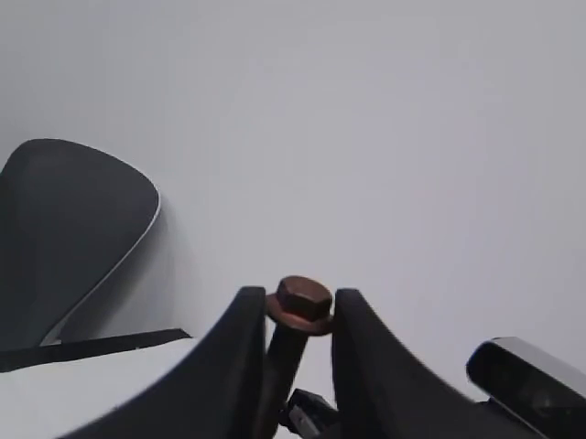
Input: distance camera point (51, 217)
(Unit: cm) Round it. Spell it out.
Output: One hundred two centimetres
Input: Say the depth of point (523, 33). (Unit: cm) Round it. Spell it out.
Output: Seventy centimetres
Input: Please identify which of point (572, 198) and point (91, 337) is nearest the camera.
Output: Point (572, 198)
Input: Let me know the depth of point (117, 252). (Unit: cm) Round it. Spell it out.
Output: Ninety-two centimetres
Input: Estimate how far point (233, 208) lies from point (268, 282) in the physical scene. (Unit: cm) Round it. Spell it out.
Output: Seventeen centimetres
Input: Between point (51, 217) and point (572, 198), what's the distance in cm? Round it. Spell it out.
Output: One hundred one centimetres
